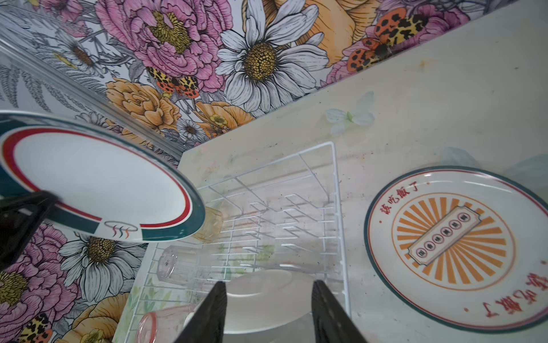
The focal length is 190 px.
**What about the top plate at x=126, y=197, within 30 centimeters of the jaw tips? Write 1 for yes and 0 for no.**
1

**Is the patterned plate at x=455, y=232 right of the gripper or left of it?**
Right.

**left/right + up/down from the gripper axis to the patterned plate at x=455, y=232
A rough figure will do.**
Right 23 centimeters, then down 7 centimeters.

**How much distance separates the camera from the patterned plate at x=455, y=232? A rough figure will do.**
24 centimeters.

